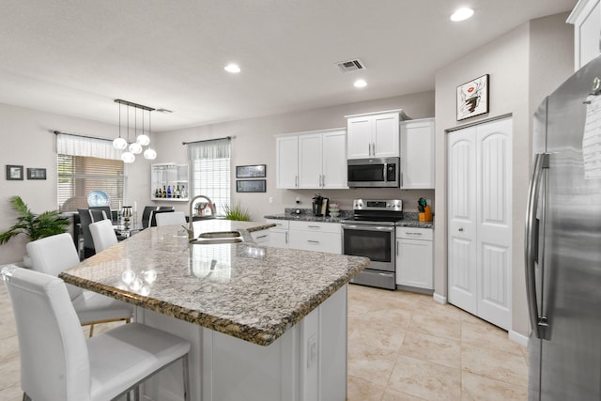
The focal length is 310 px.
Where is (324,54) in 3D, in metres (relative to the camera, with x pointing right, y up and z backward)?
(0.24, 1.47, -3.10)

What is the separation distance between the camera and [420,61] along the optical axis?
3.26m

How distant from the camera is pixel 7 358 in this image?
91.1 inches

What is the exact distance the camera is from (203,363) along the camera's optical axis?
55.2 inches

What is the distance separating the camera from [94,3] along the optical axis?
7.32 feet

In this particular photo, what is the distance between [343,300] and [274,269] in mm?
424

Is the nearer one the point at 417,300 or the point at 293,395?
the point at 293,395

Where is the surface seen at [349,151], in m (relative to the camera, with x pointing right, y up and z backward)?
(0.69, 0.68, -4.29)

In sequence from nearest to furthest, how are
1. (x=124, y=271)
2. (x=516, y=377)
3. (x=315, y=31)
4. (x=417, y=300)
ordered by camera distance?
(x=124, y=271), (x=516, y=377), (x=315, y=31), (x=417, y=300)

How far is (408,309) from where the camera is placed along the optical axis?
130 inches

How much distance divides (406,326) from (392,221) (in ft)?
5.11

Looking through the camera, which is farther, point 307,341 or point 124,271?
point 124,271

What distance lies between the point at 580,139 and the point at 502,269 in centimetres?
225

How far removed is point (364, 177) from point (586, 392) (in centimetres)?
342

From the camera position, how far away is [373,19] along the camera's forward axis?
97.2 inches

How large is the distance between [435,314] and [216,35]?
3406 mm

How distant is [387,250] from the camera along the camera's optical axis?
3.90 metres

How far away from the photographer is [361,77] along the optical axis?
3707 millimetres

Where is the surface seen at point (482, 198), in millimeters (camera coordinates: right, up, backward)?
(1755, 18, -2977)

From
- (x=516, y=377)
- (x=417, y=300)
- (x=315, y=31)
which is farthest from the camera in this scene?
(x=417, y=300)

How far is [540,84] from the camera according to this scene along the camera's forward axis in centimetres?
246

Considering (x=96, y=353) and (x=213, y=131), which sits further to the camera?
(x=213, y=131)

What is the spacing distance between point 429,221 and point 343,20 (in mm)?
2606
